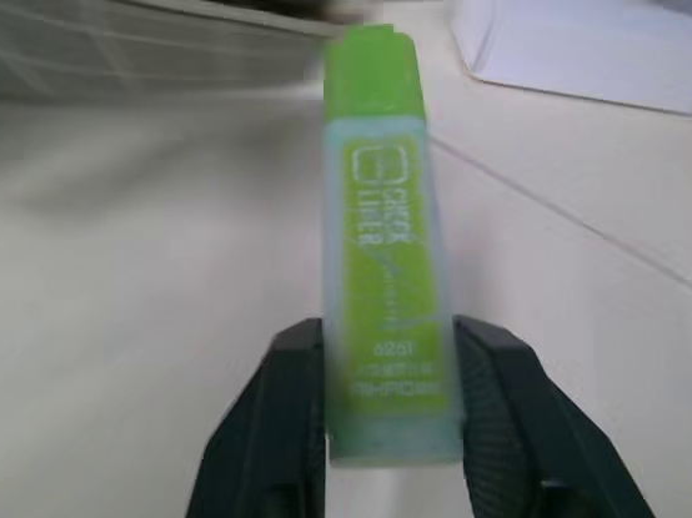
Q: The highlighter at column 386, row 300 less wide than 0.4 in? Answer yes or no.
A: no
